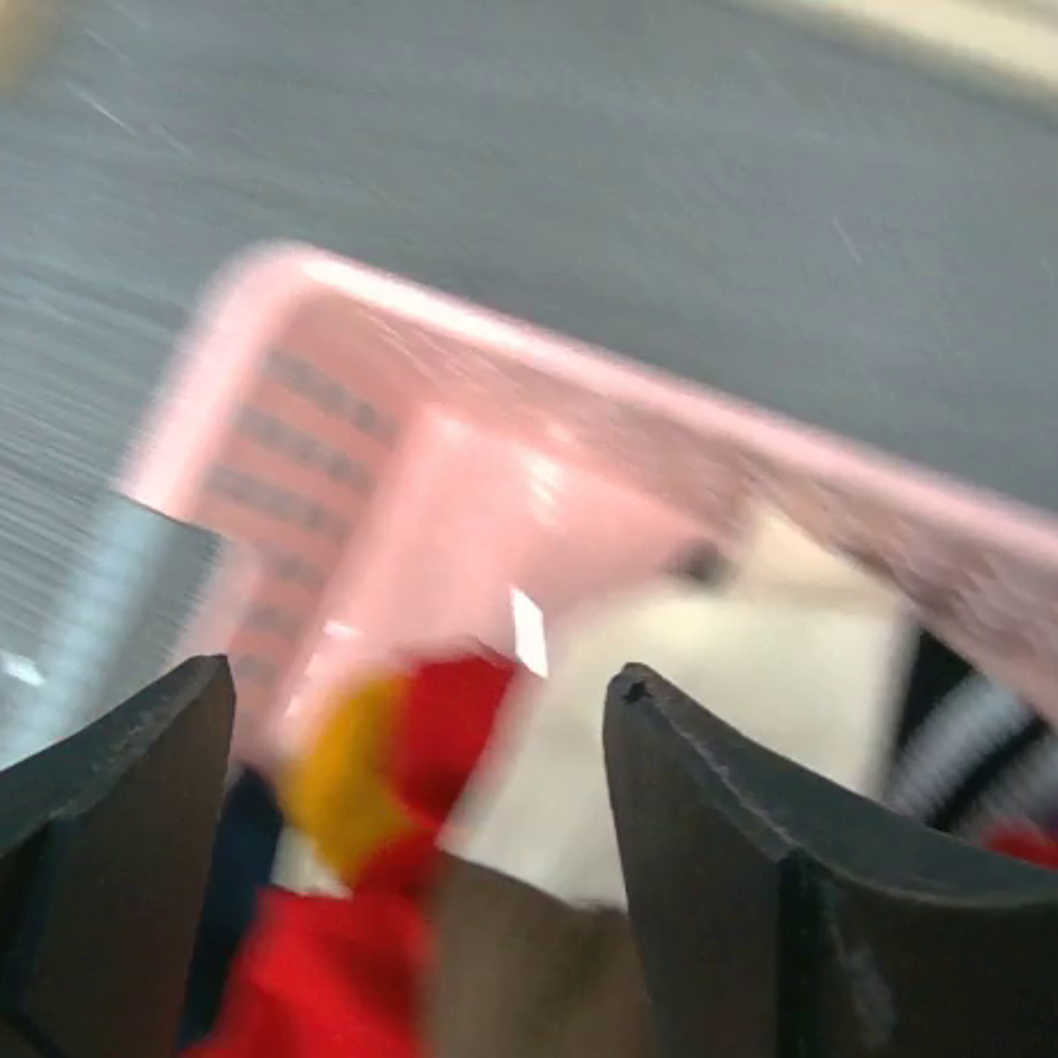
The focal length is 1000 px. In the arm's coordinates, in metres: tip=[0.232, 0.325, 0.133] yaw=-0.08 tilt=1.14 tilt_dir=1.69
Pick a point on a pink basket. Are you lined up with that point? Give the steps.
Pink basket: at (431, 458)
Going straight down, the gripper lands at: (526, 712)
Gap right in the picture: about -0.042 m
Gap up in the picture: about 0.077 m
Picture right, in the arm's axes = (cos(yaw), sin(yaw)) = (cos(-0.08), sin(-0.08)) = (0.997, -0.080)
Picture up, in the arm's axes = (-sin(yaw), cos(yaw)) = (0.080, 0.997)
Move = gap right * picture right + gap up * picture up = -0.042 * (0.997, -0.080) + 0.077 * (0.080, 0.997) = (-0.036, 0.080) m
New position = tip + move = (0.232, 0.325) + (-0.036, 0.080) = (0.196, 0.405) m
Distance to move = sqrt((-0.036)^2 + 0.080^2) = 0.088 m
Lined up (within 0.02 m)? 0.088 >= 0.02, so no
